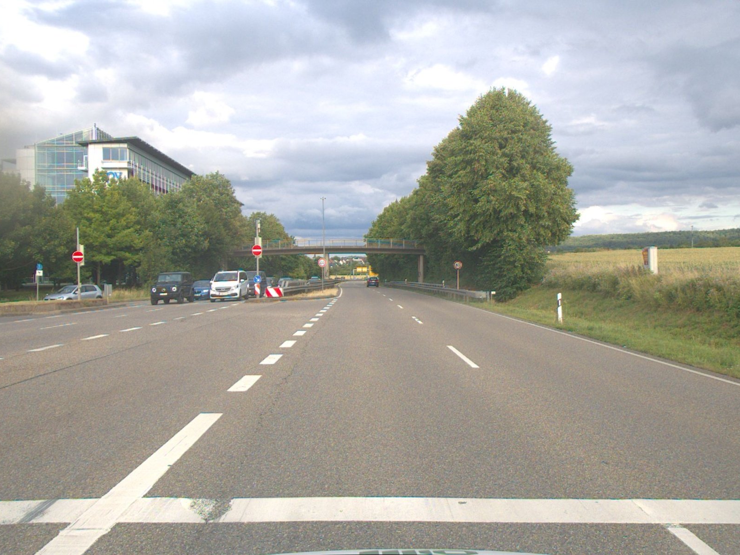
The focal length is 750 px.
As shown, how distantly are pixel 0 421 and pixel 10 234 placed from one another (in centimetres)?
5478

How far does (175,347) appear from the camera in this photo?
16.0 meters

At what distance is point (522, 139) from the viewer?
48226 mm

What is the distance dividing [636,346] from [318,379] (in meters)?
8.57

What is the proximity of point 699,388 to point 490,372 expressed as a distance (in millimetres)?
3156

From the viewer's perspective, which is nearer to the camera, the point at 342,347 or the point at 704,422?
the point at 704,422

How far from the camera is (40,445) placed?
685 cm

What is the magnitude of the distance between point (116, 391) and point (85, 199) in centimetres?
7232

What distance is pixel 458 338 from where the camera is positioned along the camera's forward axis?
739 inches

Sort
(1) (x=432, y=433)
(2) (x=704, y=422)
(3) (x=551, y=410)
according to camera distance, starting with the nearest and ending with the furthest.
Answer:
(1) (x=432, y=433), (2) (x=704, y=422), (3) (x=551, y=410)

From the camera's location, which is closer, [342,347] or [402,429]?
[402,429]

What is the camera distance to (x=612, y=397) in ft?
31.3

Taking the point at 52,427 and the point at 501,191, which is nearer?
the point at 52,427

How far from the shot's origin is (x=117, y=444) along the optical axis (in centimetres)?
686

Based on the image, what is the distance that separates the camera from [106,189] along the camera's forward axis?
260 ft

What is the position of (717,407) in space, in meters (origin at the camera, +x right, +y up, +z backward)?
(4.14, -1.48, -8.87)

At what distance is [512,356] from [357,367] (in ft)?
12.0

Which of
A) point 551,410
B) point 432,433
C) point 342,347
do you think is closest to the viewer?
point 432,433

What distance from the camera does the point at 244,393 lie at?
9.65 m

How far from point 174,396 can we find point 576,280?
30.6m

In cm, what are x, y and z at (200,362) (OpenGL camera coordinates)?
(-302, -146, -1343)

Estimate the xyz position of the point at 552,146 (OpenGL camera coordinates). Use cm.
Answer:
(1284, 878, -5235)

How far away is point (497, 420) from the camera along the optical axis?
26.3ft
